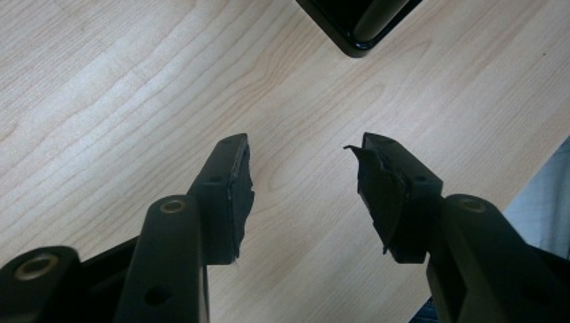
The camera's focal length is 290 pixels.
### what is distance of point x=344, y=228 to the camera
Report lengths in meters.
Roughly 0.190 m from the viewpoint.

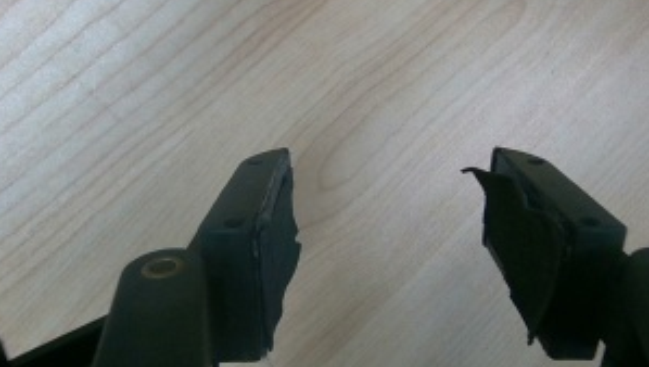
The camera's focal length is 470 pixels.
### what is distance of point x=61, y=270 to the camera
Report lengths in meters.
Roughly 0.160 m from the viewpoint.

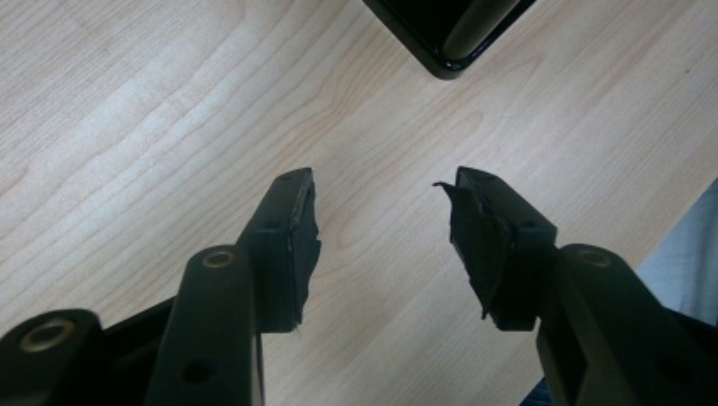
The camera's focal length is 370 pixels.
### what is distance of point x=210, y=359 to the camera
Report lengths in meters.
Roughly 0.053 m from the viewpoint.

